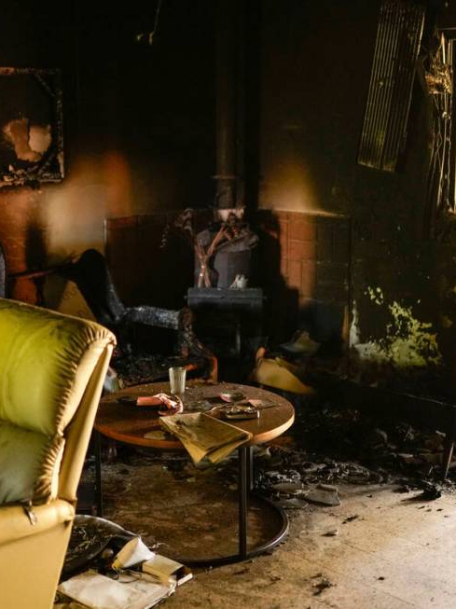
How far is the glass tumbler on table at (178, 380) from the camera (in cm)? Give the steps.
Edge pixels: (179, 366), (179, 398)
Actual size ≈ 15.3 cm
Size in pixels = 398 − 366 = 32 px
Focal length ≈ 910 px
Depth = focal length × actual size / size in pixels = 910 × 15.3 / 32 = 435.1 cm
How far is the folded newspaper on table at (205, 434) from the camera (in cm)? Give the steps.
Edge pixels: (159, 416), (237, 450)
Actual size ≈ 34.9 cm
Size in pixels = √((237 − 159)² + (450 − 416)²) = 85 px
Depth = focal length × actual size / size in pixels = 910 × 34.9 / 85 = 373.6 cm
